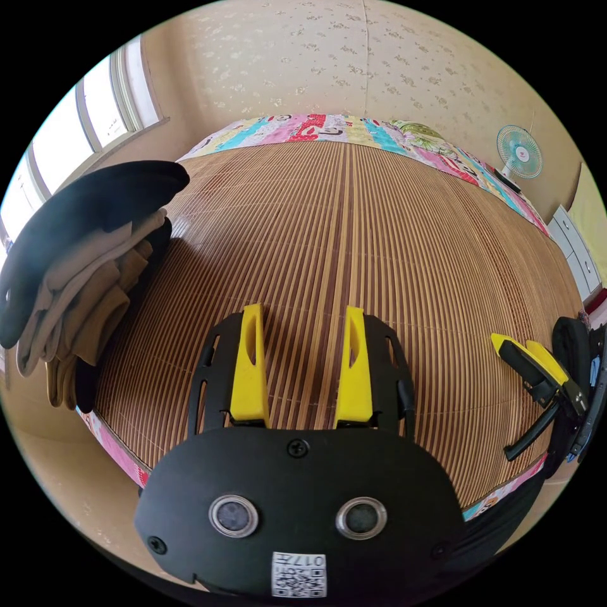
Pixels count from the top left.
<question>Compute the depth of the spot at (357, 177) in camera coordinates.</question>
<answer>About 27.9 cm from the camera.</answer>
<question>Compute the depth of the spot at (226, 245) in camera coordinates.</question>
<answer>About 20.9 cm from the camera.</answer>
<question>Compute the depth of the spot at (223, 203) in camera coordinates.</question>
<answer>About 25.7 cm from the camera.</answer>
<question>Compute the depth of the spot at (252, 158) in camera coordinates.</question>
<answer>About 34.8 cm from the camera.</answer>
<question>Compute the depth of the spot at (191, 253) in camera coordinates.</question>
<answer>About 20.8 cm from the camera.</answer>
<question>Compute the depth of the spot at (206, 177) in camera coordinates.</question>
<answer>About 32.3 cm from the camera.</answer>
